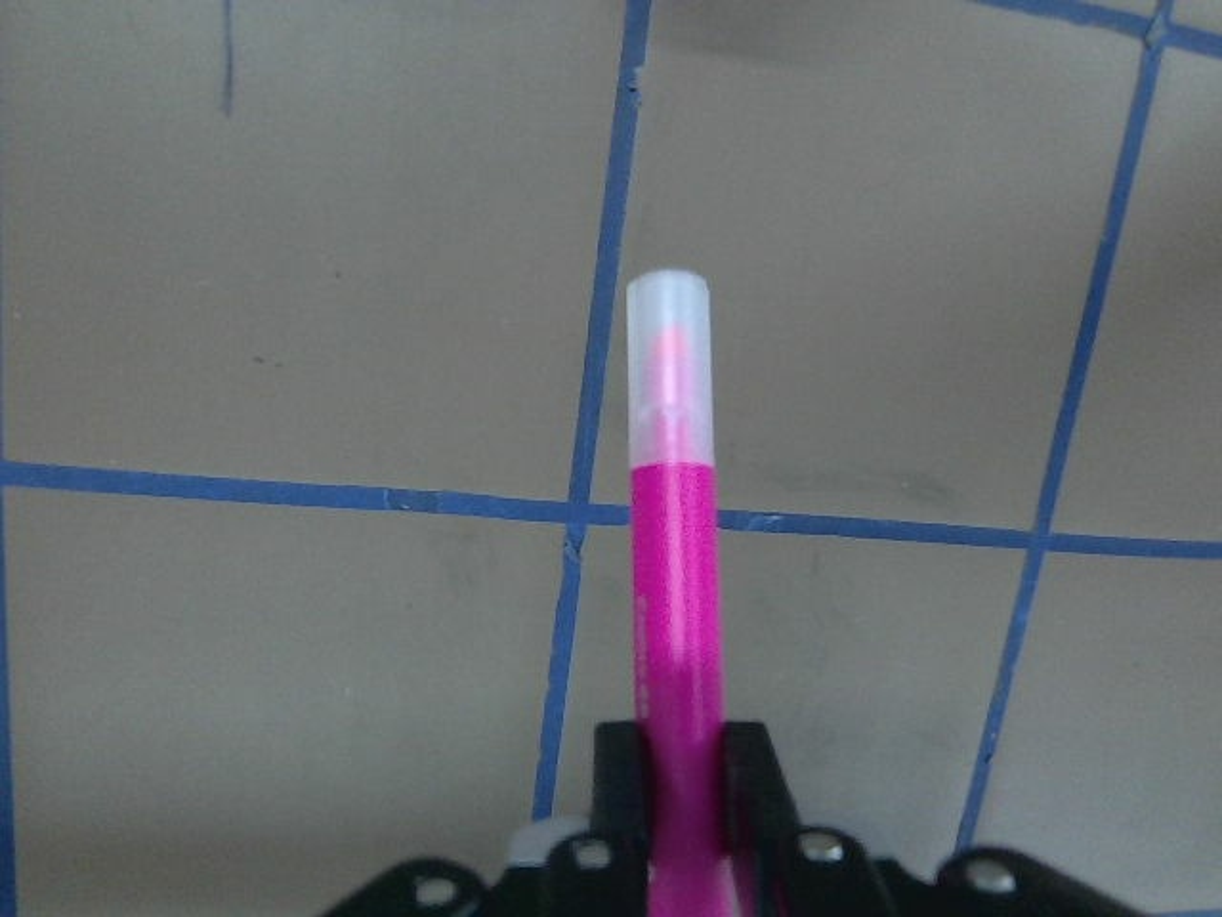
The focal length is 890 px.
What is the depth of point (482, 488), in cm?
39.2
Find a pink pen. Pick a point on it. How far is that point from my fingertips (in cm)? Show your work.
Where the fingertips would meet: at (680, 778), depth ≈ 16.0 cm
Pink pen: at (669, 300), depth ≈ 17.1 cm
Ahead = object depth - fingertip depth = 17.1 - 16.0 = 1.1 cm
Right of the fingertips ≈ -0.1 cm
Down from the fingertips ≈ -8.8 cm
Straight-line distance = sqrt(ahead^2 + right^2 + down^2) = sqrt(1.1^2 + (-0.1)^2 + (-8.8)^2) = 8.9 cm
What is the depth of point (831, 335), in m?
0.41
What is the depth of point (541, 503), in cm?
39.9
